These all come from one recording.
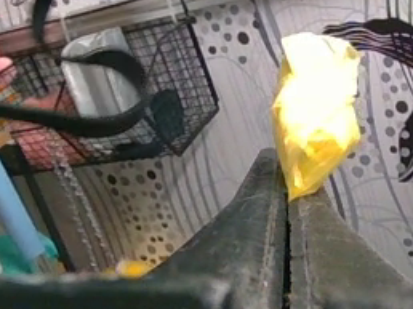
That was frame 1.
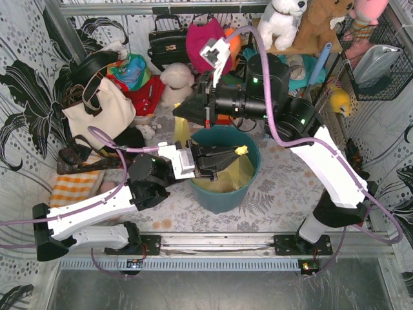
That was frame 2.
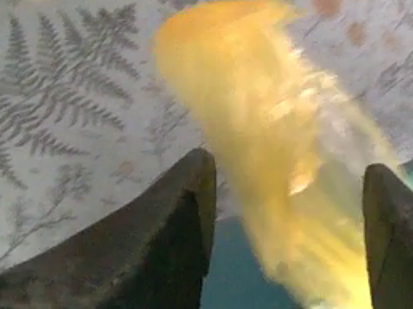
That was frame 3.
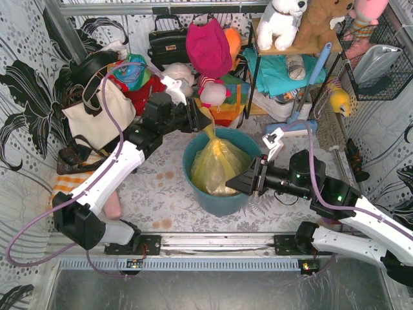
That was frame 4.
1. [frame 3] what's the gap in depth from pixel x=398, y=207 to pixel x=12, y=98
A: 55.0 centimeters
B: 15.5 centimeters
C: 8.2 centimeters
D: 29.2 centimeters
D: 29.2 centimeters
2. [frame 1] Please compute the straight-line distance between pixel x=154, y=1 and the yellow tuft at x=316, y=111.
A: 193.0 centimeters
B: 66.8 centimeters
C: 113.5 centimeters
B: 66.8 centimeters
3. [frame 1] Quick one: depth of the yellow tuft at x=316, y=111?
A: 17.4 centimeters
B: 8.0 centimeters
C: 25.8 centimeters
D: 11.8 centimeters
D: 11.8 centimeters
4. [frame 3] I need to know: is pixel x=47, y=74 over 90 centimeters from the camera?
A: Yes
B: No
B: No
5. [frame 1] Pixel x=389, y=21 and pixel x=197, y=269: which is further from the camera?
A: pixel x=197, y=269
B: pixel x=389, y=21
B: pixel x=389, y=21
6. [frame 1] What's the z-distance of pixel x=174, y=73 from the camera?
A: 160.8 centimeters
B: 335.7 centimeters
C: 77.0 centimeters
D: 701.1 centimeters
C: 77.0 centimeters
